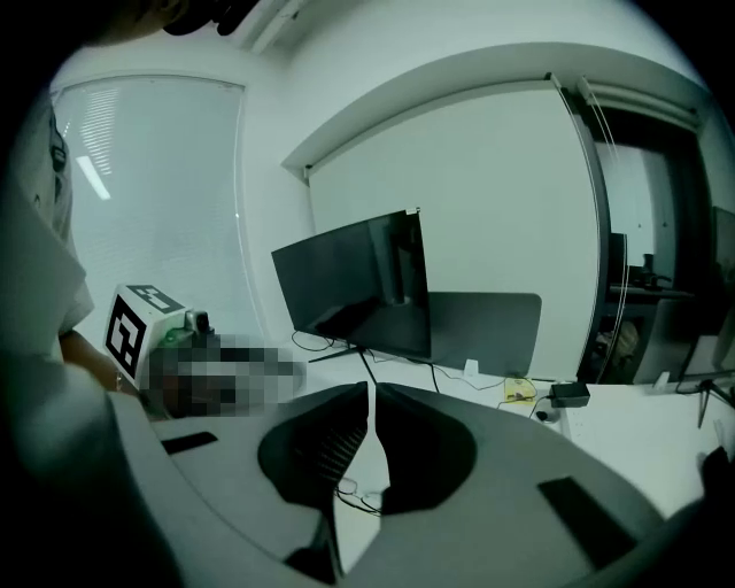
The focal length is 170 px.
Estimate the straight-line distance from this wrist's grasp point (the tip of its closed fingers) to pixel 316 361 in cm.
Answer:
63.5

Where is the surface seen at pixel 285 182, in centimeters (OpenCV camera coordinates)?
(-51.7, -70.0, 89.6)

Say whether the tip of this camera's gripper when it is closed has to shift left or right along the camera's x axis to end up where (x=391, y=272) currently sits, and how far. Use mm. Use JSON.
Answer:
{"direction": "right", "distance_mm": 58}

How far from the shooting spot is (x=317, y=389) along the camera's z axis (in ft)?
1.67

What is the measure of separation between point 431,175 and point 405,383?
750 millimetres

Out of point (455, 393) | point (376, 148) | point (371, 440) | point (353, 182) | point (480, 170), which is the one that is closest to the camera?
point (371, 440)

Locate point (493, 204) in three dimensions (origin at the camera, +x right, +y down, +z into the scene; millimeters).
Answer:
(426, -314, 487)

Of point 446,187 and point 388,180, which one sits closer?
point 446,187

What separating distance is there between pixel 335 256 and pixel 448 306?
34.4 cm

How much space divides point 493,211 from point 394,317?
503 mm

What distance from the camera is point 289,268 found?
0.65 meters

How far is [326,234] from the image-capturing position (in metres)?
0.48

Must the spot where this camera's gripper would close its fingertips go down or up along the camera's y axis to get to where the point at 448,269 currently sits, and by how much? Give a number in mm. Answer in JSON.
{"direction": "up", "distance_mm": 157}

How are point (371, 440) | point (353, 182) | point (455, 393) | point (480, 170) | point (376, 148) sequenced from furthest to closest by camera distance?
point (353, 182), point (376, 148), point (480, 170), point (455, 393), point (371, 440)

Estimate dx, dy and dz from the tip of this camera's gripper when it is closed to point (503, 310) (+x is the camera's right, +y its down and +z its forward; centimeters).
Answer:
(33.4, -1.7, 25.7)

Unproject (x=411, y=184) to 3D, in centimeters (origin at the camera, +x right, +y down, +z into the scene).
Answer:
(17.2, -45.9, 63.3)

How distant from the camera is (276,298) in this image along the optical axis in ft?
3.05

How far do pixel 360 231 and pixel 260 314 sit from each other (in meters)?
0.79

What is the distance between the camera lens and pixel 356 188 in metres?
0.79

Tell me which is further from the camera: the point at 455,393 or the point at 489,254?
the point at 489,254

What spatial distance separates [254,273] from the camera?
0.84 metres

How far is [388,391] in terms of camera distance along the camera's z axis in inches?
3.75

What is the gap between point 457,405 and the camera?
6.5cm

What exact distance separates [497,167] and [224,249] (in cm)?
122.7

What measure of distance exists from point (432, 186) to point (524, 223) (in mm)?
359

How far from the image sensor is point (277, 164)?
83.7cm

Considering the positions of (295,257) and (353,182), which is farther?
(353,182)
